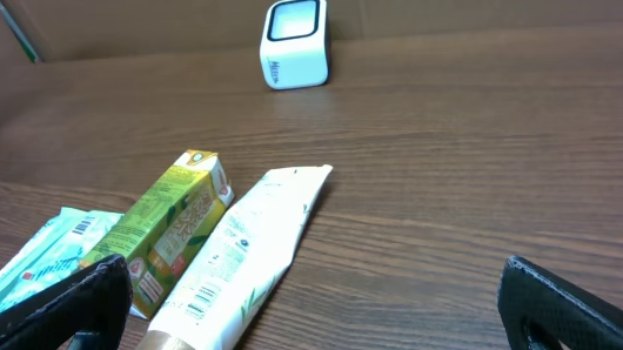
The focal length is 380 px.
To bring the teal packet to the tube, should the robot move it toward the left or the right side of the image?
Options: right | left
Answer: right
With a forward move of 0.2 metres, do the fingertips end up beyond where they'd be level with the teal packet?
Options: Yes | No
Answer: Yes
